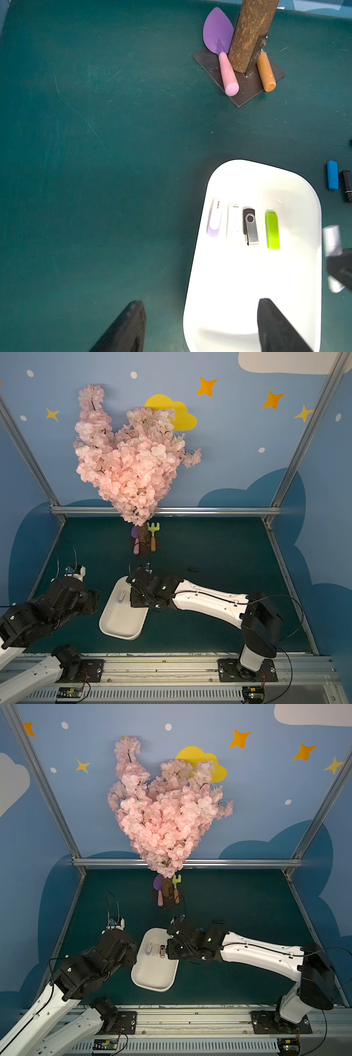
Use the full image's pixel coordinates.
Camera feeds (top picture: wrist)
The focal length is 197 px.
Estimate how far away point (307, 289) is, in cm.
26.7
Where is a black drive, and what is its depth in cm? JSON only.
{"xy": [348, 185], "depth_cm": 35.3}
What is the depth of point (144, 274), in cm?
28.1
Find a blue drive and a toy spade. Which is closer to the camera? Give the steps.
Blue drive: at (332, 175), depth: about 35.5 cm
Toy spade: at (218, 33), depth: about 39.6 cm
Depths: 35.5 < 39.6
Closer to the camera: blue drive
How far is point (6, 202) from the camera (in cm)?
28.8
